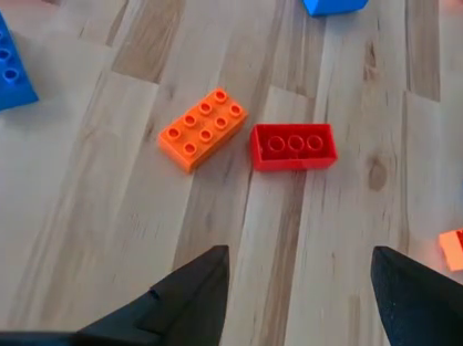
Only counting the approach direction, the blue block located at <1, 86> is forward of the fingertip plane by 5.9 inches.
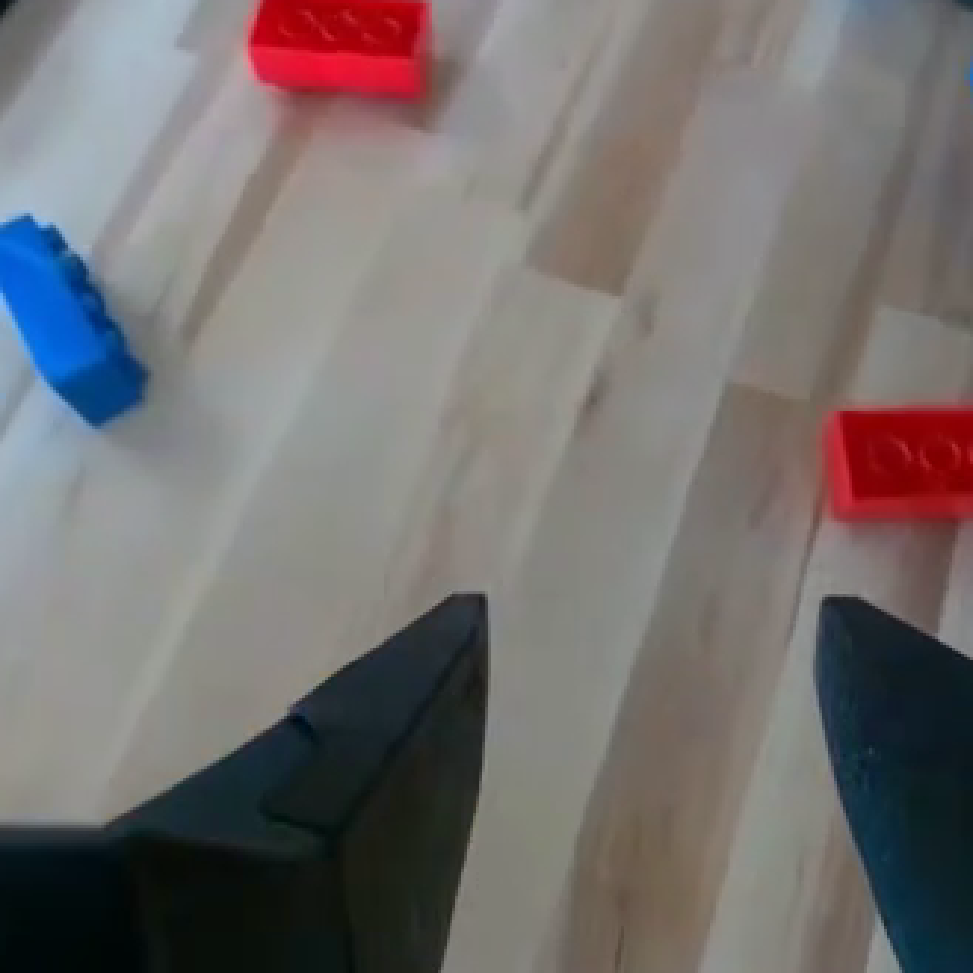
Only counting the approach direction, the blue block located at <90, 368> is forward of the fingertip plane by 7.6 inches.
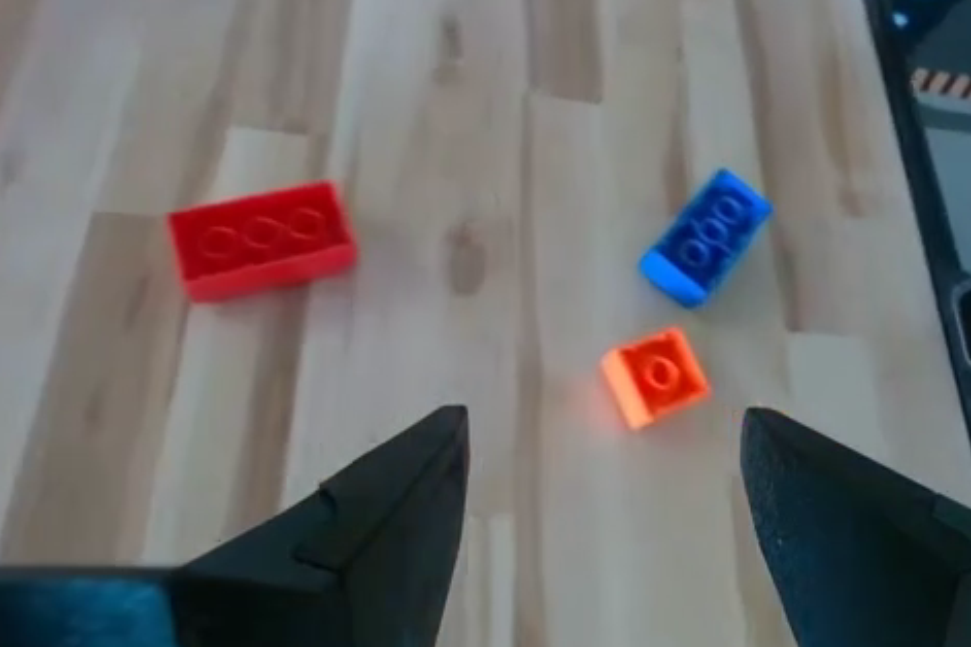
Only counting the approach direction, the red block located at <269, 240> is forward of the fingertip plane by 6.4 inches.
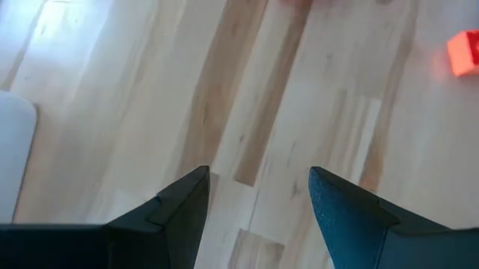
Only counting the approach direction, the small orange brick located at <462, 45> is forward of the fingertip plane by 4.6 inches.
